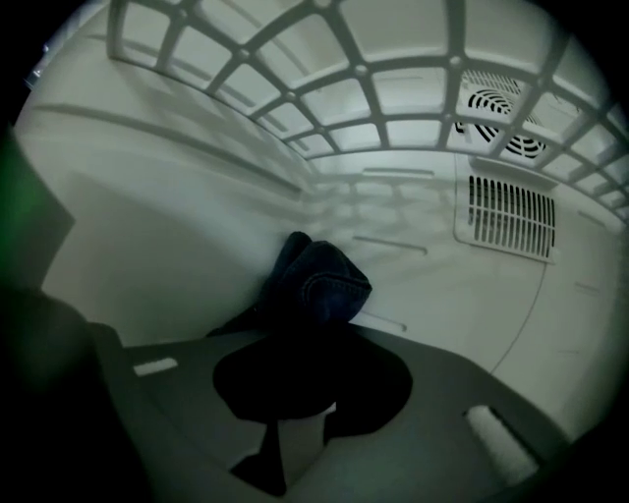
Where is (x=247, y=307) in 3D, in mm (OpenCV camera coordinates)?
(-51, 44, 101)

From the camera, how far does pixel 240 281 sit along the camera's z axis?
0.089 metres

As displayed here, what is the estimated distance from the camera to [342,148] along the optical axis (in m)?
0.097

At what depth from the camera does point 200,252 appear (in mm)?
66

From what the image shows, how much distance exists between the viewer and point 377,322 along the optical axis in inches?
4.29

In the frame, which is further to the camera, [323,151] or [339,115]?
[323,151]

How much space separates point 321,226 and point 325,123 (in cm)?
8.3

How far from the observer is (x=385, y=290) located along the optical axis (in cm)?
10.8

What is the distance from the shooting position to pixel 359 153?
0.118m

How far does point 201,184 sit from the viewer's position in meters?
0.060

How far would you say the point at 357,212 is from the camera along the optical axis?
12.0 centimetres

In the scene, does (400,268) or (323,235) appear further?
(323,235)

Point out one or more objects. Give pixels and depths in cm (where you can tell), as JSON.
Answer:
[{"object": "shelf", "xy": [353, 88]}, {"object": "vents", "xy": [506, 212]}, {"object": "cloth", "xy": [323, 279], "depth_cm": 9.2}]

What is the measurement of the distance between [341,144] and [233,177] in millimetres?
76

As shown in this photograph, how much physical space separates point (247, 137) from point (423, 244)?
0.138 meters

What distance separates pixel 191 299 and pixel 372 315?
12.6 cm

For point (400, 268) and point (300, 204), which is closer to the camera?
point (400, 268)

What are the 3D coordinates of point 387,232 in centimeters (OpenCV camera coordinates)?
(5.6, -1.3, 10.8)
